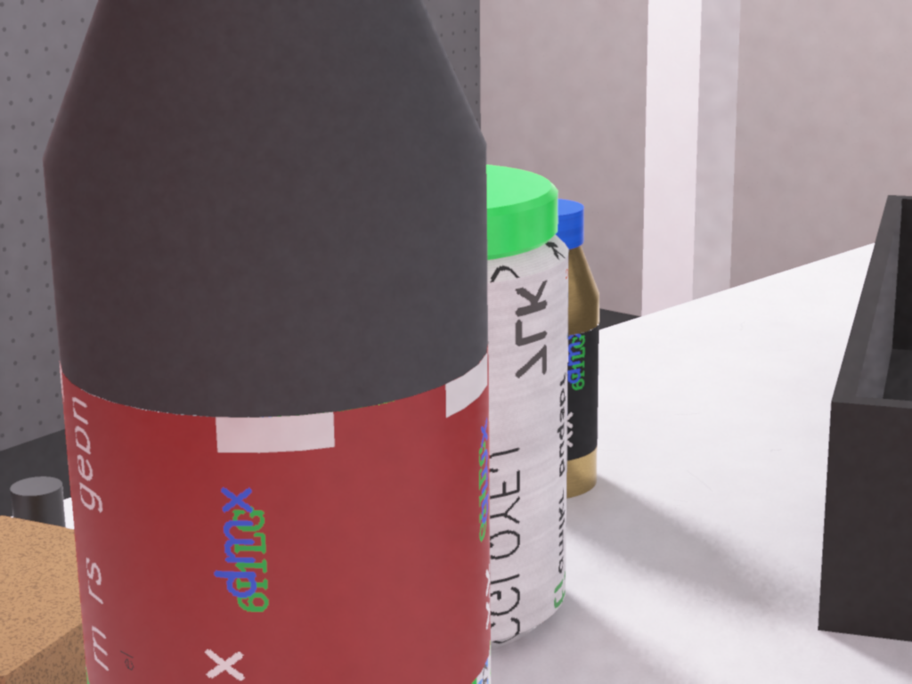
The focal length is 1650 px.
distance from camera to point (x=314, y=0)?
10.1 inches
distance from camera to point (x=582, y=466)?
24.3 inches
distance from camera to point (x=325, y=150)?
10.0 inches
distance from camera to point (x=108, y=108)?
10.2 inches
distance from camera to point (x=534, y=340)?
18.8 inches
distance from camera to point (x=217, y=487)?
10.4 inches
